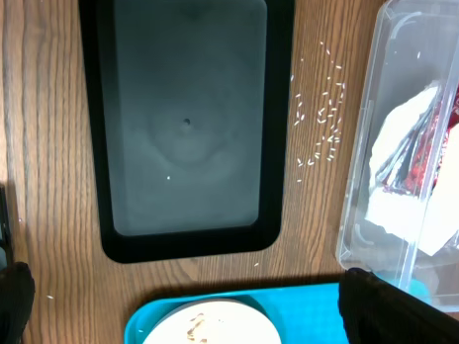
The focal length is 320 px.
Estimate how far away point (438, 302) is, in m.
0.325
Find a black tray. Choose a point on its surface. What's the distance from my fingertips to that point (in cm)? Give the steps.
Where the fingertips would meet: at (185, 280), depth ≈ 9.5 cm
Black tray: at (188, 47), depth ≈ 31.6 cm
Ahead = object depth − fingertip depth = 31.6 − 9.5 = 22.1 cm
Right of the fingertips ≈ 0.1 cm
Down from the fingertips ≈ -15.1 cm
Total distance = √(ahead² + right² + down²) = √(22.1² + 0.1² + (-15.1)²) = 26.8 cm
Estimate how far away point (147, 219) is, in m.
0.356
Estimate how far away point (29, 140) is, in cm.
31.6
